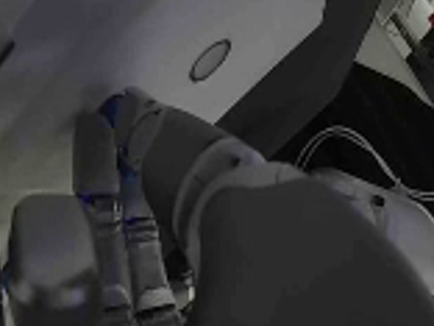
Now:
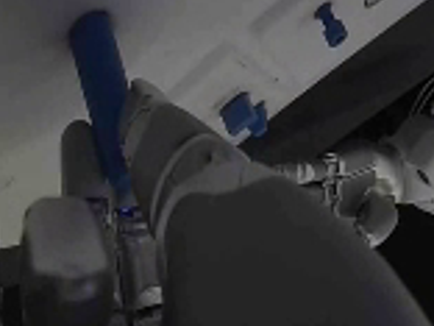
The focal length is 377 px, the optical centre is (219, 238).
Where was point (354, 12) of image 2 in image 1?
[179, 97]
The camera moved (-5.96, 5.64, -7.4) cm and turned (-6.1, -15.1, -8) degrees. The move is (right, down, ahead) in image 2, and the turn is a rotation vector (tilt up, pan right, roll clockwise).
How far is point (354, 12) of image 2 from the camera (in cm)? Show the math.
Same point in image 1: (179, 97)
Lens distortion: too large to triangulate
Depth by eye ≈ 22.9 cm
